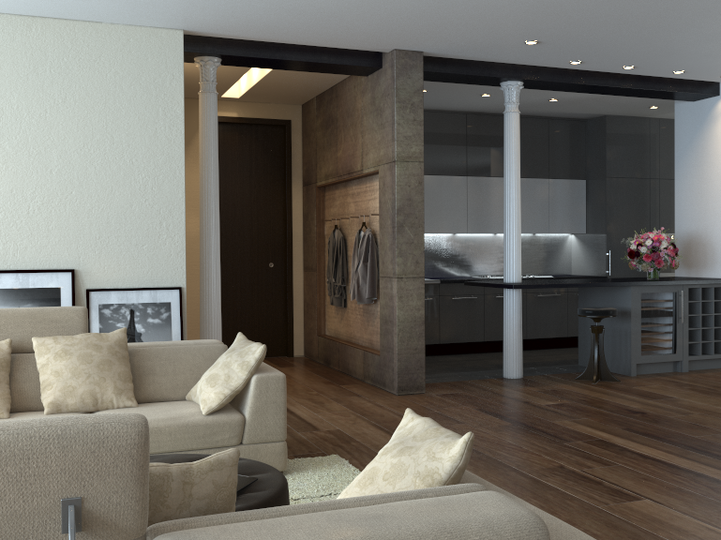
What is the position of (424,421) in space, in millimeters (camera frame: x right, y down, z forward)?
(194, 461, 2527)

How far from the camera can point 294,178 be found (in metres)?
9.89

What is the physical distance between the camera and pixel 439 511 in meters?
1.78

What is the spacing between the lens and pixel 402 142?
7.18 metres

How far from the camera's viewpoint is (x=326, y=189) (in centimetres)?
938

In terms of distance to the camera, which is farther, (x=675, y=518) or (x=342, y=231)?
(x=342, y=231)

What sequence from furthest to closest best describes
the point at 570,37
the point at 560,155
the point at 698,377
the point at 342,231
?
the point at 560,155 > the point at 342,231 > the point at 698,377 > the point at 570,37

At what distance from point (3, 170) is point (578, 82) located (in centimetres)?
527

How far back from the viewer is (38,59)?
620cm

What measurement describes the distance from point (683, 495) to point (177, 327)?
3903 millimetres

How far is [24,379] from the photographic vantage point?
469 cm

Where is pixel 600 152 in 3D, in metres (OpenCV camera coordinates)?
(3.13, -1.53, 10.71)

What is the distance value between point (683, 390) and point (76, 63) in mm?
5707

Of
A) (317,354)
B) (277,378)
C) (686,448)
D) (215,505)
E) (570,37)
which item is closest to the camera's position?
(215,505)

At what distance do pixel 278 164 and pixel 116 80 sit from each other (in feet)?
11.9

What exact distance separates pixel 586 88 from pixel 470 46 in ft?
6.22

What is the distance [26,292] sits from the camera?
6162mm

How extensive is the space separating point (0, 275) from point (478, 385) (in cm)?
414

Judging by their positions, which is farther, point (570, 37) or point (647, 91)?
point (647, 91)

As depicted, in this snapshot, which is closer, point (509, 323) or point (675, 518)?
point (675, 518)

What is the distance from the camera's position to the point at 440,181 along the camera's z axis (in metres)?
10.3

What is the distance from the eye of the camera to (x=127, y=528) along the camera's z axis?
1660mm

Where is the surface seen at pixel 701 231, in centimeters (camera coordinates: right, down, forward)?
(376, -43, 901)
